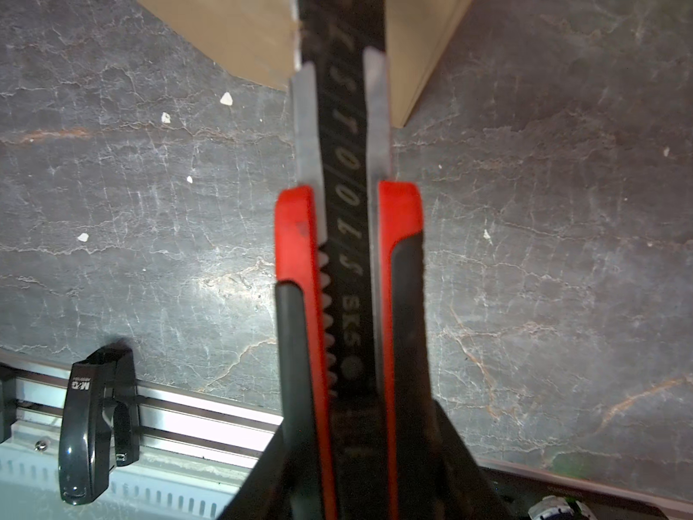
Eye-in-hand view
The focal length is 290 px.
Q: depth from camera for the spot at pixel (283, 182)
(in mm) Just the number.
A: 227
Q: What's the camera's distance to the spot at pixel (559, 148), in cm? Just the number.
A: 20.7
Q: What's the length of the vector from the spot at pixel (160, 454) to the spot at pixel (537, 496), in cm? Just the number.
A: 33.8
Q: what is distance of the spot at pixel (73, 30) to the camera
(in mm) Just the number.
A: 214
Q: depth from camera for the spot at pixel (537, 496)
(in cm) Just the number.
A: 24.2
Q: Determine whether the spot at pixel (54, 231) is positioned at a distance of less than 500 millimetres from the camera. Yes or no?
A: Yes
